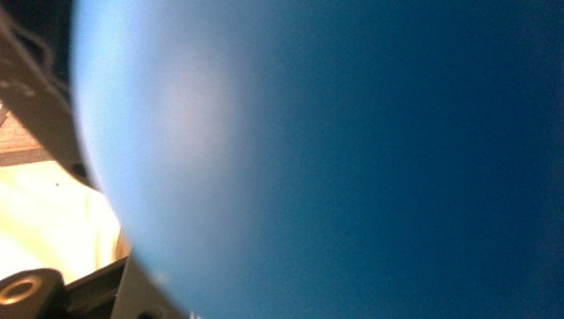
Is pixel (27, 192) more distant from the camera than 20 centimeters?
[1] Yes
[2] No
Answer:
[1] Yes
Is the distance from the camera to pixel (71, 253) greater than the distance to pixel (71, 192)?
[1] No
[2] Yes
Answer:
[1] No
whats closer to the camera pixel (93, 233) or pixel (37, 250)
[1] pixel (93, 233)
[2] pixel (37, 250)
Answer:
[2] pixel (37, 250)
